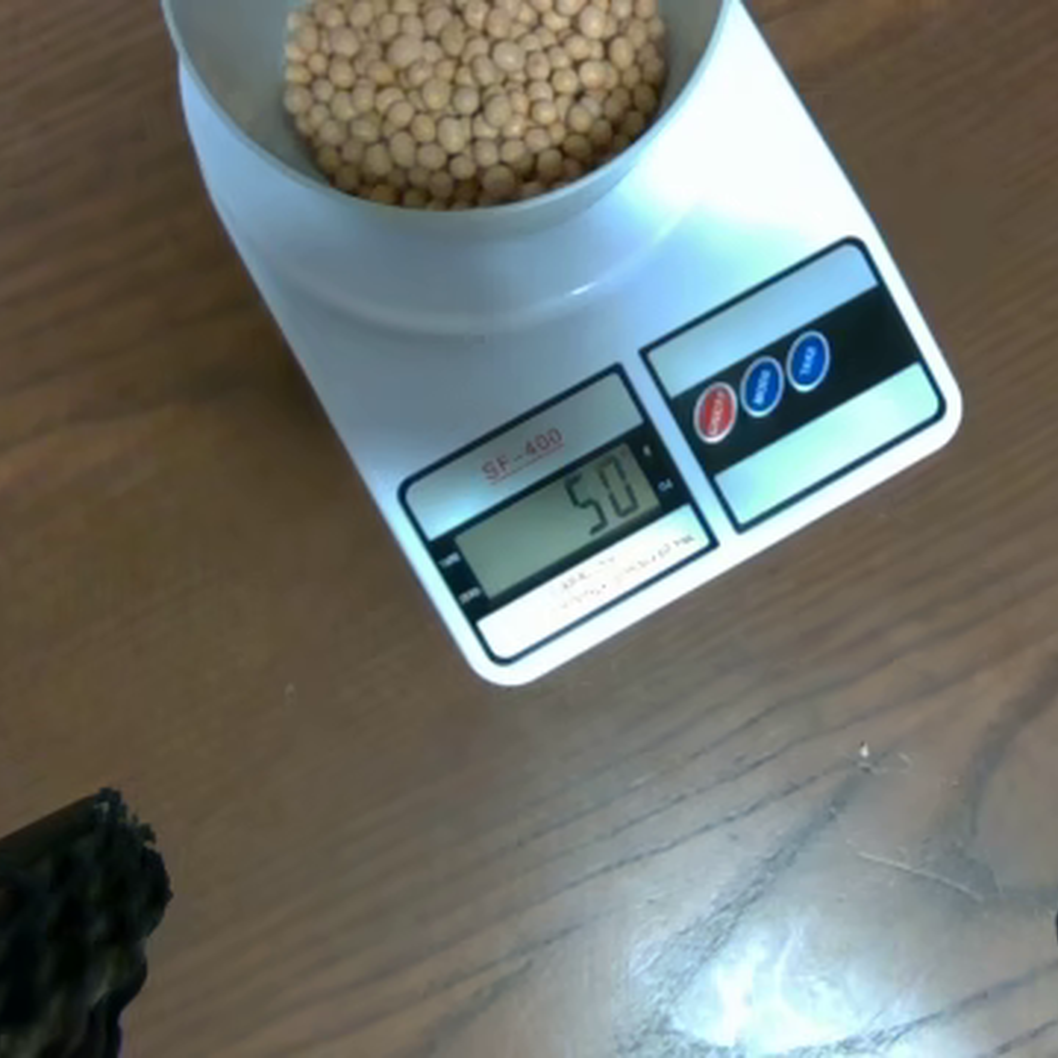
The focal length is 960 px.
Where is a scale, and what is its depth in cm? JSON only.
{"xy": [627, 368], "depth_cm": 25.1}
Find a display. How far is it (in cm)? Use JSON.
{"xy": [601, 495], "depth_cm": 25.2}
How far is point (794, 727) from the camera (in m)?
0.266
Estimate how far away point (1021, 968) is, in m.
0.262
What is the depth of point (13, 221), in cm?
27.1
